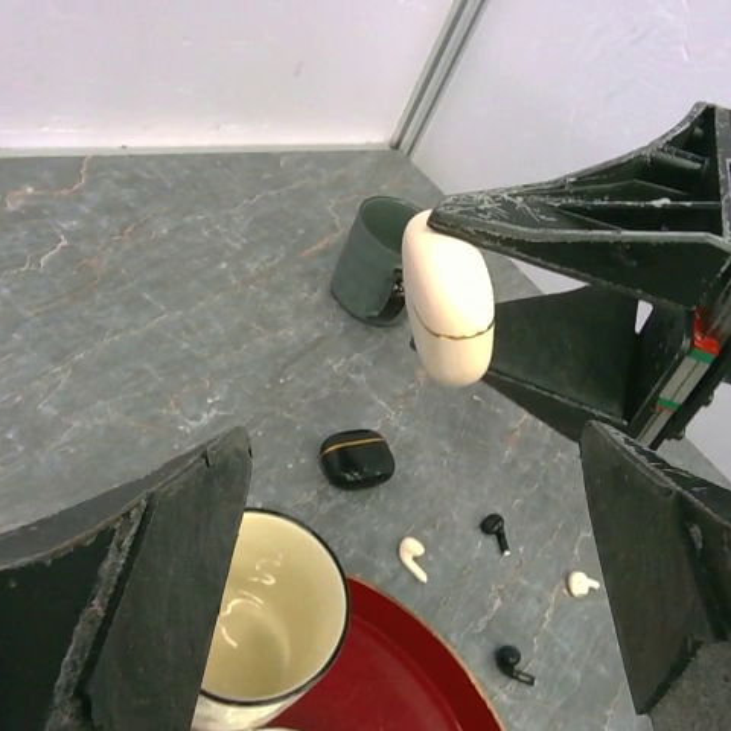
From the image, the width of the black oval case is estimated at 2.1 inches.
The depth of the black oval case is 16.7 inches.
